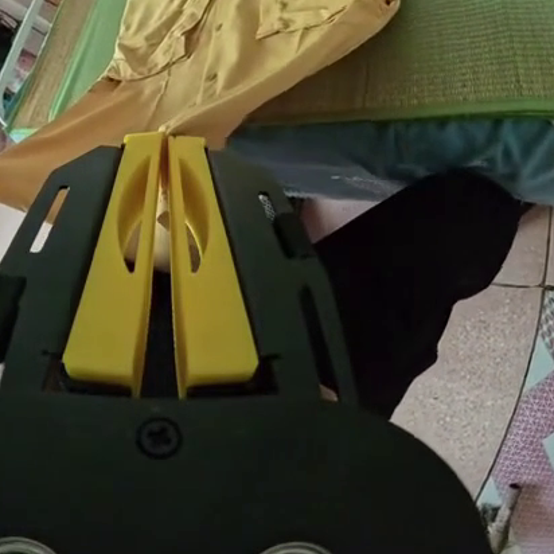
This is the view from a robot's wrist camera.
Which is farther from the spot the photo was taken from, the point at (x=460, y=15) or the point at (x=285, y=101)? the point at (x=285, y=101)
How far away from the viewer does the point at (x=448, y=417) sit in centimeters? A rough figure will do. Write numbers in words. one hundred sixteen centimetres
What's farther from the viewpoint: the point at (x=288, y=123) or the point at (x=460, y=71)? the point at (x=288, y=123)
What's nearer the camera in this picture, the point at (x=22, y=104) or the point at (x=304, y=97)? the point at (x=304, y=97)
